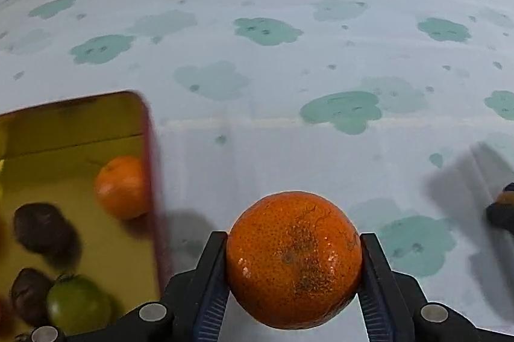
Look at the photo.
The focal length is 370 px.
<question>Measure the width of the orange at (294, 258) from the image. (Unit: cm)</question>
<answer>3.8</answer>
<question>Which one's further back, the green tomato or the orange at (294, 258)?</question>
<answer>green tomato</answer>
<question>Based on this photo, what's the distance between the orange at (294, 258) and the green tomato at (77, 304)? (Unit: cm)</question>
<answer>13.8</answer>
